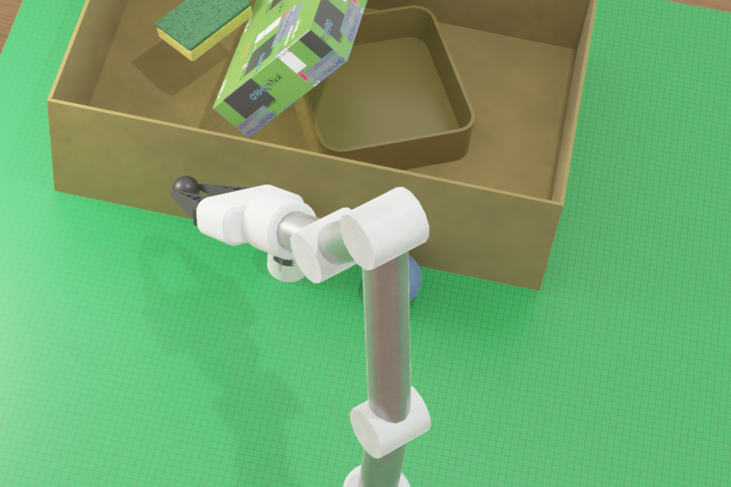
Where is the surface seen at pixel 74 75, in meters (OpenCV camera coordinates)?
(-0.348, -0.200, 2.258)

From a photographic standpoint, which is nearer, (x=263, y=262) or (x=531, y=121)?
(x=263, y=262)

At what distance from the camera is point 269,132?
237.6 centimetres

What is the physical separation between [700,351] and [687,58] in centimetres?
46.5

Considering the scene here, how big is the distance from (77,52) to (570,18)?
64.8cm

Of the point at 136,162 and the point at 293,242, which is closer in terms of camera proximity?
the point at 293,242

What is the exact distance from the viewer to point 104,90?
2.394 metres

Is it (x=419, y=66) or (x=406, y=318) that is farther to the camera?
(x=419, y=66)

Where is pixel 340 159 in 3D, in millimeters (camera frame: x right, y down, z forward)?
(-28, -95, 2146)

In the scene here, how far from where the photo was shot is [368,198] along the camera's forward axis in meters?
2.192

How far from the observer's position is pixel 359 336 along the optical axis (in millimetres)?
2211

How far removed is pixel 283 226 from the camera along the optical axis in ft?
6.398

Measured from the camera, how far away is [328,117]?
7.856 ft

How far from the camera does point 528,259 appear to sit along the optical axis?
7.298 feet

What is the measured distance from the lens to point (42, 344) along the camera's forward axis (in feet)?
7.115

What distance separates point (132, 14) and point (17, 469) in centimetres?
68.4

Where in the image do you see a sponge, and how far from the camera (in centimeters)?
[202,24], 231.6 centimeters

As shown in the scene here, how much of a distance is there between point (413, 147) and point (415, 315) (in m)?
0.222
